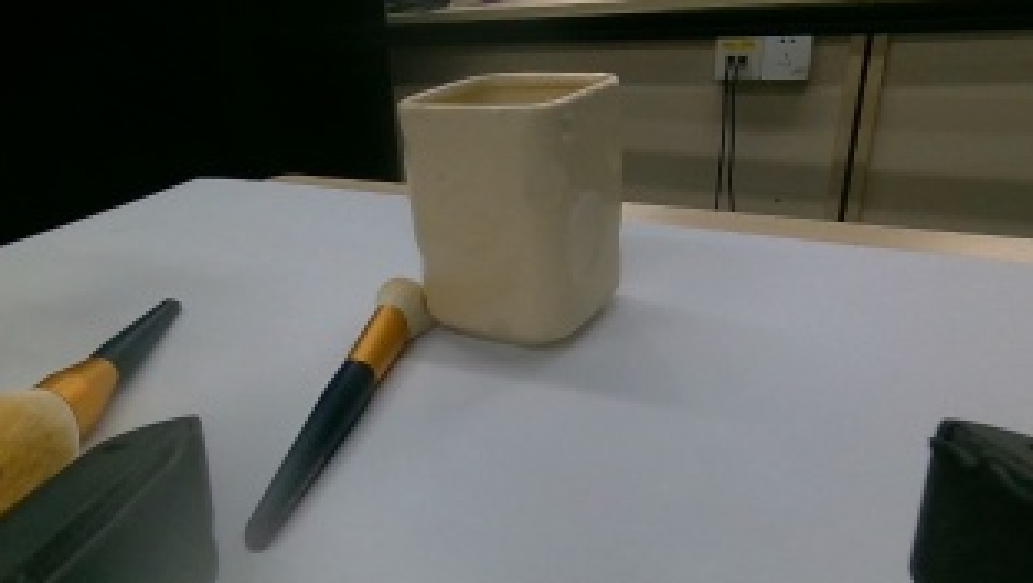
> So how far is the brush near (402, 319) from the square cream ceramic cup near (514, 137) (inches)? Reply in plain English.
Measured point to point, the brush near (402, 319) and the square cream ceramic cup near (514, 137) are 4.0 inches apart.
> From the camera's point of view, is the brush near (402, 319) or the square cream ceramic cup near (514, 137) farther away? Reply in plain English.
Looking at the square cream ceramic cup near (514, 137) and the brush near (402, 319), the one further back is the brush.
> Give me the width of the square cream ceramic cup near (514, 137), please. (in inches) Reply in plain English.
The span of the square cream ceramic cup near (514, 137) from edge to edge is 3.8 inches.
